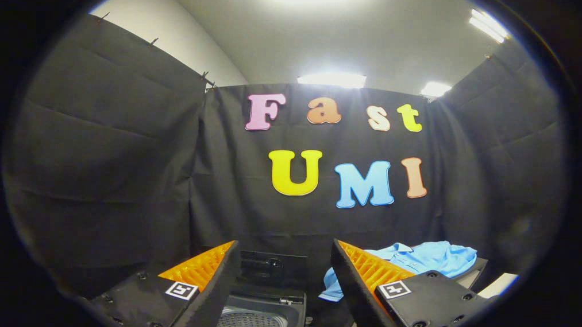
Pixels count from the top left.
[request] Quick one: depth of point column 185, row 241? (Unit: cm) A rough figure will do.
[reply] That's 82 cm.
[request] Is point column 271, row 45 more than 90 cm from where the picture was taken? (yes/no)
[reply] yes
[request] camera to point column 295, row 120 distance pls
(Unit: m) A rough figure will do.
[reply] 1.26 m, roughly.
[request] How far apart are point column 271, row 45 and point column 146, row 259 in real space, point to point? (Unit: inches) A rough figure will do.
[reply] approx 111 in
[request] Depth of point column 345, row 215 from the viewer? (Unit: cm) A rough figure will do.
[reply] I'd estimate 103 cm.
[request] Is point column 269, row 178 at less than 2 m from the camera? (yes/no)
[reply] yes
